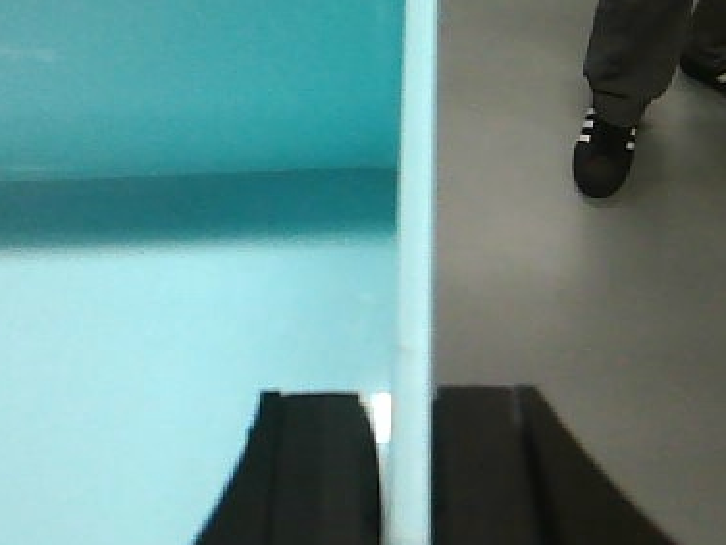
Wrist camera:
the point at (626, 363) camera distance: 1359 mm
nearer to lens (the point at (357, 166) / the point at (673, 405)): the point at (357, 166)
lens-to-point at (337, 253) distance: 250 mm
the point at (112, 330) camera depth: 241 mm
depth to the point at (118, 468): 231 mm
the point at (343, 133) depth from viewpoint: 247 mm
